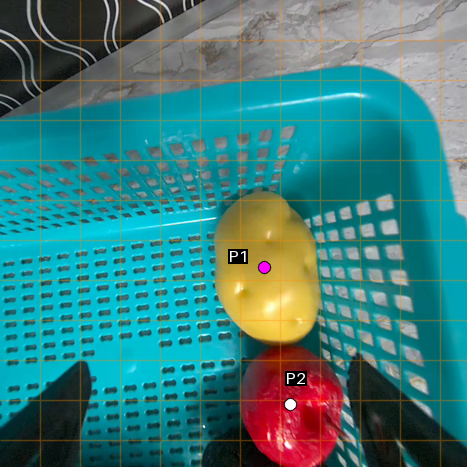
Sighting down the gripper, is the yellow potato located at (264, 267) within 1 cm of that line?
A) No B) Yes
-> A
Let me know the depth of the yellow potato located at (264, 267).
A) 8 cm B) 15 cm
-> B
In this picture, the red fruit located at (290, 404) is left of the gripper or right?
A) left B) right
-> B
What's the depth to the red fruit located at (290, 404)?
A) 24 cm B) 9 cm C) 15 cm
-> C
